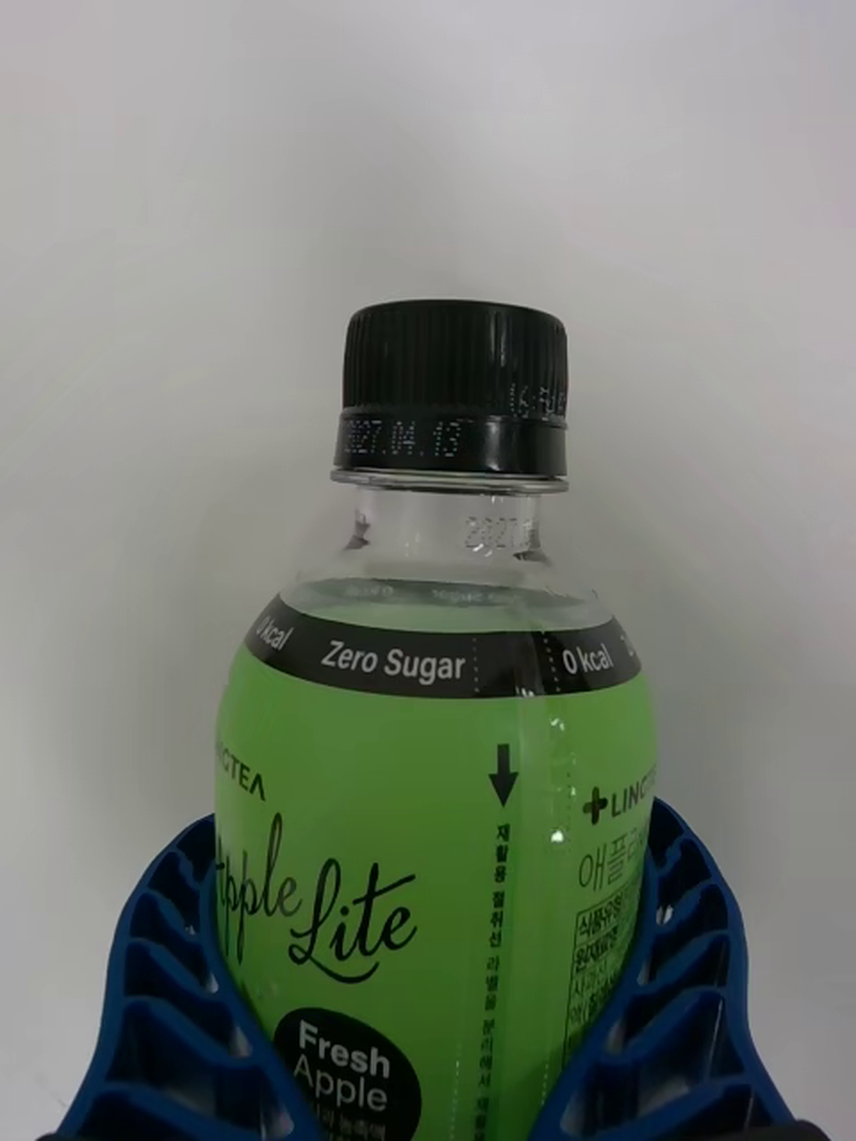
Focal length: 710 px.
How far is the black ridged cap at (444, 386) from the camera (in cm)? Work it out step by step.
Physical span ≈ 3.3 cm
Endpoints: (344, 382), (565, 392)
Span in the image = √((565 - 344)² + (392 - 382)²) = 221 px
Depth = focal length × physical span / span in the image = 710 × 3.3 / 221 = 10.6 cm
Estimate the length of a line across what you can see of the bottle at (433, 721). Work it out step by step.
Physical span ≈ 6.1 cm
Endpoints: (220, 721), (651, 721)
Span in the image = 651 - 220 = 431 px
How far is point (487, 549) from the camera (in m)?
0.10
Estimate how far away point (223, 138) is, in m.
0.14
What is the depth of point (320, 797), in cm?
8.5
